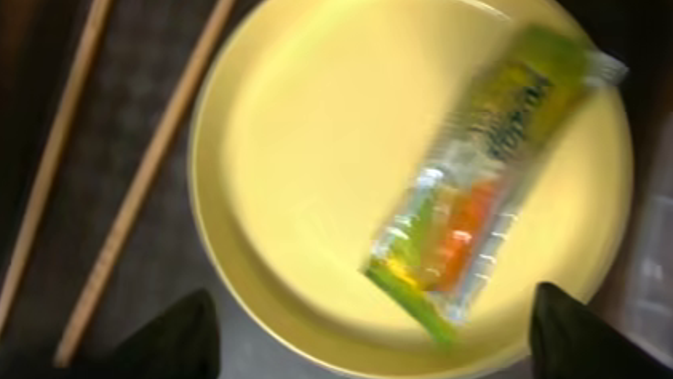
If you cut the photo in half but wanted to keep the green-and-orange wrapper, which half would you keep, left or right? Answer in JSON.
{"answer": "right"}
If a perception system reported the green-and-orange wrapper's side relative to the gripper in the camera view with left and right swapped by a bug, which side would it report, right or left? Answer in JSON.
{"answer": "left"}
